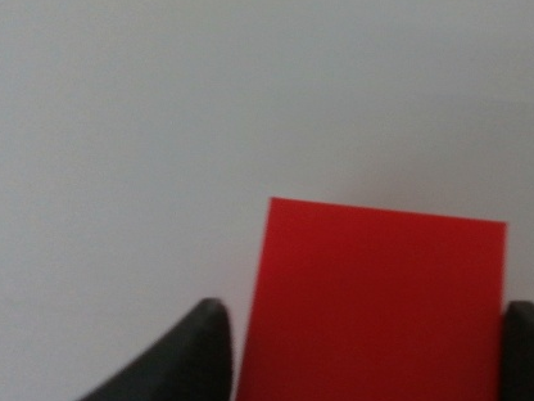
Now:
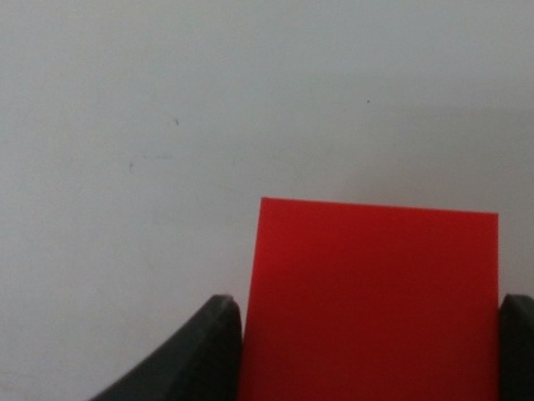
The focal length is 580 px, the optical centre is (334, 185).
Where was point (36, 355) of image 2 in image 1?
out of view
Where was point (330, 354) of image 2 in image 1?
moved
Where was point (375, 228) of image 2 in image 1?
moved
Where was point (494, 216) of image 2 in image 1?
moved
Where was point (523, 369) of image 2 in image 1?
on the gripper
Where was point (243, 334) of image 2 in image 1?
on the gripper
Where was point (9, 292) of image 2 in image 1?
out of view
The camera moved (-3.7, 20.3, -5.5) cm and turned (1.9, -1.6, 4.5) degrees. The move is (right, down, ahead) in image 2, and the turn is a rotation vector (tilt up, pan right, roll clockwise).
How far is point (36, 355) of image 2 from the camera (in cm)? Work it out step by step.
Same point in image 1: out of view, so can't triangulate
Depth by eye ≈ 17.2 cm
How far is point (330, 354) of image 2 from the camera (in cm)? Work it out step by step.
Same point in image 1: it moved, so can't triangulate
Depth by eye ≈ 11.2 cm
